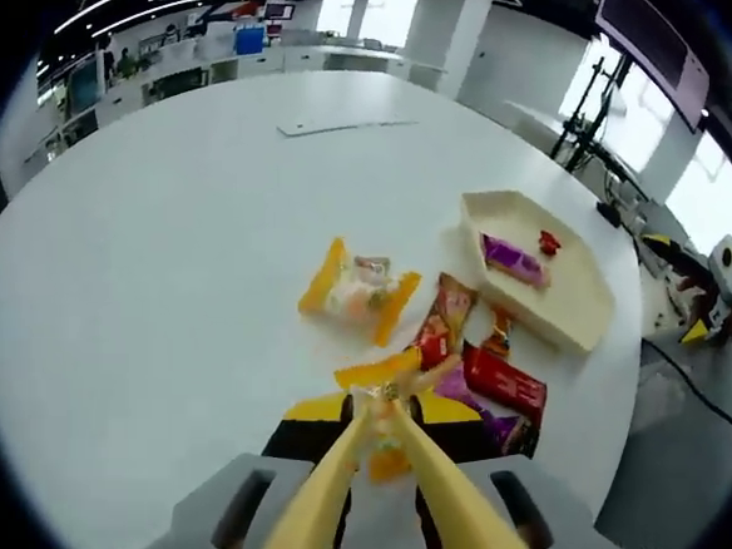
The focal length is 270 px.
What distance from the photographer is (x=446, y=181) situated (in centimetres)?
33.1

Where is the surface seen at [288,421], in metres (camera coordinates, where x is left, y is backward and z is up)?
(0.028, -0.080, -0.051)

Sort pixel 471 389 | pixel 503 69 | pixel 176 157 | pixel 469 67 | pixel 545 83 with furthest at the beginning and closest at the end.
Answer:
pixel 469 67, pixel 503 69, pixel 545 83, pixel 176 157, pixel 471 389

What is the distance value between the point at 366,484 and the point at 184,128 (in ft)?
1.853

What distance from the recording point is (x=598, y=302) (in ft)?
0.713

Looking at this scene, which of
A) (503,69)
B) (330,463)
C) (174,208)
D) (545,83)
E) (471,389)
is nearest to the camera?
(330,463)

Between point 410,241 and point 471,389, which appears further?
point 410,241

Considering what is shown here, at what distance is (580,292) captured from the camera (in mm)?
238

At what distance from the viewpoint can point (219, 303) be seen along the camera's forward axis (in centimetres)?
16.7

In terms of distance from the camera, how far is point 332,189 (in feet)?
0.889

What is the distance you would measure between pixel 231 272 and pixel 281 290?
44mm

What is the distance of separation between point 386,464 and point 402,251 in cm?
16.9

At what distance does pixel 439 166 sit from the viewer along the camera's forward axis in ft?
1.179

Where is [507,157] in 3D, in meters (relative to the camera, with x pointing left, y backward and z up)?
(-0.306, -0.483, 0.262)

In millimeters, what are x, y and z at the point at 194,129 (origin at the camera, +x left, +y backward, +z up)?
(306, -345, 257)

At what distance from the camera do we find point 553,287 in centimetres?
23.4

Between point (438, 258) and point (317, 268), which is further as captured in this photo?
point (438, 258)

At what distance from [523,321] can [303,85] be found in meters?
0.756

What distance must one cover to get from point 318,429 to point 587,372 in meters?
0.256

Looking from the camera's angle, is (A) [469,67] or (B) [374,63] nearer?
(B) [374,63]

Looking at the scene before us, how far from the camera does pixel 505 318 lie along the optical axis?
0.615 ft

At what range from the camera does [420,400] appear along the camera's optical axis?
0.307ft

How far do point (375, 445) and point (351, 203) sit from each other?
215 millimetres
